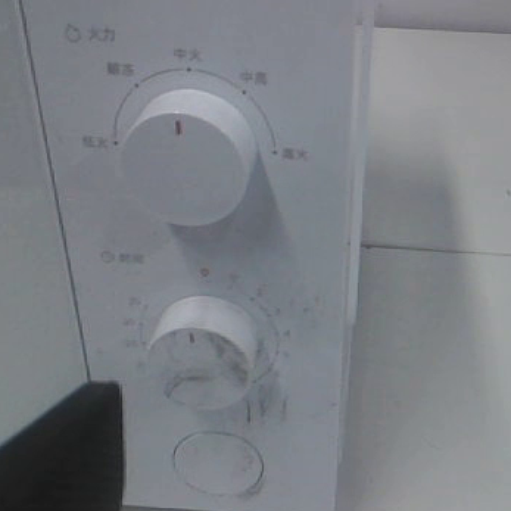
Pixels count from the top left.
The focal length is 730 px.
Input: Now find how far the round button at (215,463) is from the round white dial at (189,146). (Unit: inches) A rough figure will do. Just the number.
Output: 6
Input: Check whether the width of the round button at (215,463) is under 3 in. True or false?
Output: true
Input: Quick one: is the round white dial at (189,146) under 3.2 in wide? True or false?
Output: true
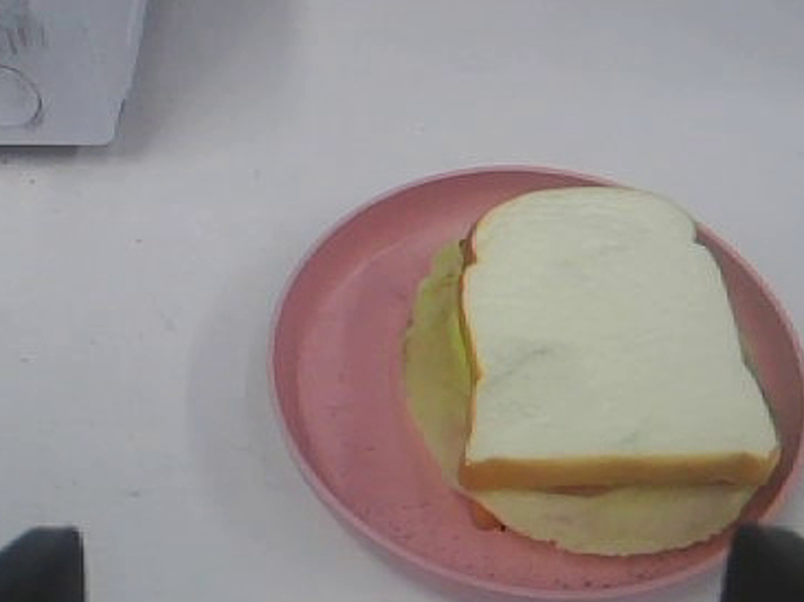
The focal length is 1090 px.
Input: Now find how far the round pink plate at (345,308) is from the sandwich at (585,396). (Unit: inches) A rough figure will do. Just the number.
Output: 5
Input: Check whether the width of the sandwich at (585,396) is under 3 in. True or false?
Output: false
